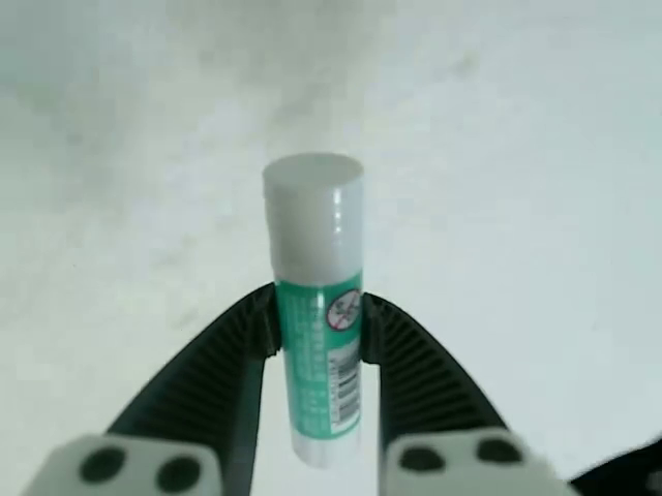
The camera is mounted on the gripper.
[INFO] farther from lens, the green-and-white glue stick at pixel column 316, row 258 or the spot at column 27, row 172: the spot at column 27, row 172
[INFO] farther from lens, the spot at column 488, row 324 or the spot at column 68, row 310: the spot at column 488, row 324
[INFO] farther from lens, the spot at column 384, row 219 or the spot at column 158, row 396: the spot at column 384, row 219
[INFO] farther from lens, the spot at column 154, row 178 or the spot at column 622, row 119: the spot at column 622, row 119
